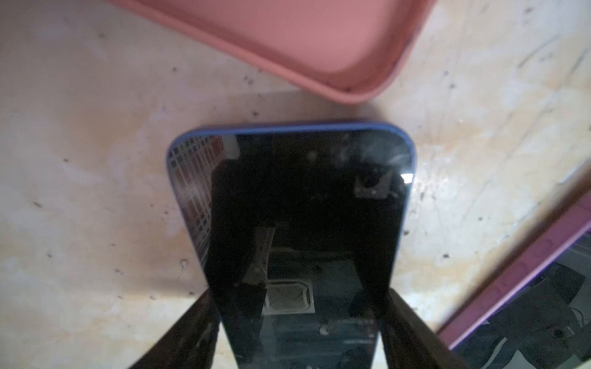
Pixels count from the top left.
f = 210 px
Side of the pink case at pixel 337,46 with respect to the end effector: left or right? Format: JSON
=> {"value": "right"}
